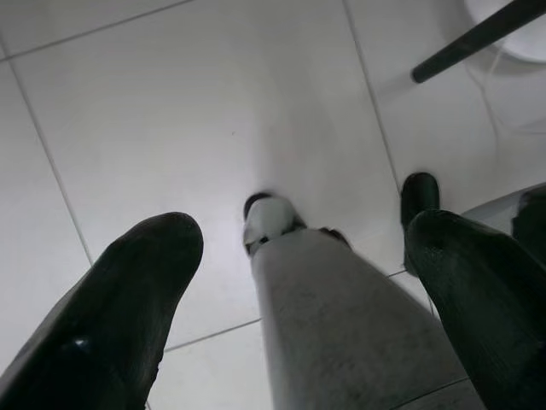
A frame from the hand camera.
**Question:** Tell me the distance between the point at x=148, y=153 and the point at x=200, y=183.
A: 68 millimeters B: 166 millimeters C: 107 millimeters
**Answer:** C

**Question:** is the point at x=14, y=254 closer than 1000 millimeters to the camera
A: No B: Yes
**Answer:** B

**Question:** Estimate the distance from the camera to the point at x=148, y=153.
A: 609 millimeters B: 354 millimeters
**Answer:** A

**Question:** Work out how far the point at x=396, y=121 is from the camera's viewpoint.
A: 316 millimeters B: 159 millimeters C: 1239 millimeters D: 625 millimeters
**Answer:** D

